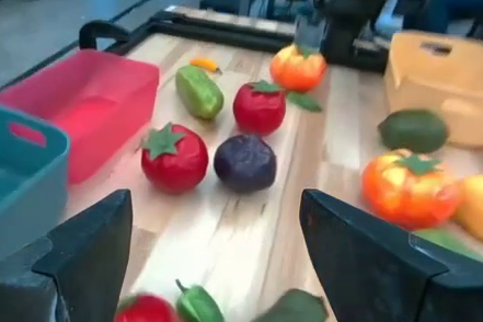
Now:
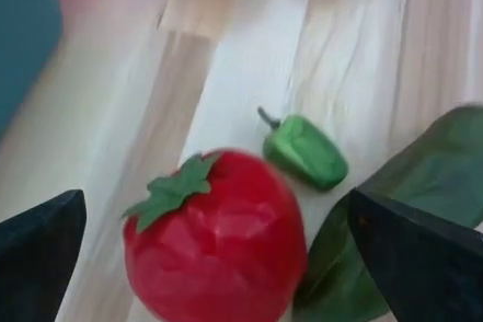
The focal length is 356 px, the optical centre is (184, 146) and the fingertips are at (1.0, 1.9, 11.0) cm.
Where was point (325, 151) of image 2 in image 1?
[210, 309]
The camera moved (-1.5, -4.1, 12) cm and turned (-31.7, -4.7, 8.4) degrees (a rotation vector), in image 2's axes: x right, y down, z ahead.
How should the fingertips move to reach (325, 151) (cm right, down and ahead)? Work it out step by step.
Same point in image 1: (210, 309)
Lens distortion: small
With the camera's turn undone = (210, 309) rotated by (31.7, 4.7, -8.4) degrees = (245, 96)
Disparity in x = 245 - 325 = -80 px
Pixels from centre = 245 - 184 = 61 px
Depth = (focal length * move right - pixels from centre * move ahead) / disparity = (356 * (-1.5) - 61 * 12) / (-80) = (-534 - 732) / (-80) = -1266 / (-80) = 15.8 cm
Right of the camera = (x - centre x) * depth / focal length = (325 - 184) * 15.8 / 356 = 6.3 cm
Down from the camera = (y - centre y) * depth / focal length = (151 - 146) * 15.8 / 356 = 0.2 cm
From the fingertips = (right, down, depth) - fingertips = (6.3, 0.2, 15.8) - (1.0, 1.9, 11.0) = (5.3, -1.7, 4.8) cm
Between the fingers? no
